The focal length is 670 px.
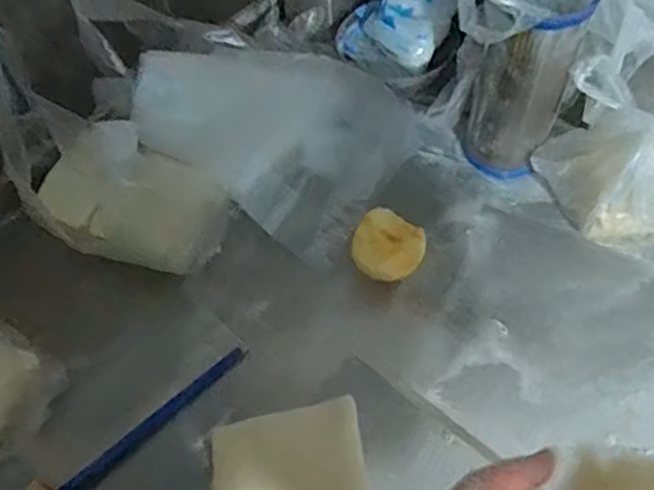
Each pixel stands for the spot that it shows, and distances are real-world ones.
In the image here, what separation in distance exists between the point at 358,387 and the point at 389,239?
150mm

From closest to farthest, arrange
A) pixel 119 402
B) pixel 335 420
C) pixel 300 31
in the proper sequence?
pixel 335 420, pixel 119 402, pixel 300 31

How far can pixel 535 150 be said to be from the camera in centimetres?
70.6

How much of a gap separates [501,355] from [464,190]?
0.197 m

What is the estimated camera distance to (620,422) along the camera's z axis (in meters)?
0.572

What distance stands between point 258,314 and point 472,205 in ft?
0.841

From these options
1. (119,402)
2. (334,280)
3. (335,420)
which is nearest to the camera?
(335,420)

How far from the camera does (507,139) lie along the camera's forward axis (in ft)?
2.304

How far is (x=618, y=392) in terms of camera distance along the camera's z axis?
588 mm

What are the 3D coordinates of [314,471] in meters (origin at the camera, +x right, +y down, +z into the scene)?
(-0.010, 0.175, 0.506)

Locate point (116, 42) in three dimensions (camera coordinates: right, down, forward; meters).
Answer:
(-0.226, -0.215, 0.718)

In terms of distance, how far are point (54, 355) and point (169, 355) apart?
11.5 centimetres

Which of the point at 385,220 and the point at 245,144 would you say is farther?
the point at 245,144

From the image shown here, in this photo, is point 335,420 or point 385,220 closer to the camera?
point 335,420

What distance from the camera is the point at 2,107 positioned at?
0.567 metres

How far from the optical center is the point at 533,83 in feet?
2.128

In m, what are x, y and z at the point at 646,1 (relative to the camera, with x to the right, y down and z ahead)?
(0.278, -0.213, 0.608)

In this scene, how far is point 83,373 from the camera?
62.0cm

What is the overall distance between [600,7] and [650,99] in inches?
5.21

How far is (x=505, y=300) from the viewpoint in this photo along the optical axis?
0.651m

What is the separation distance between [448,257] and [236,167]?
0.236m

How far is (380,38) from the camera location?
780mm
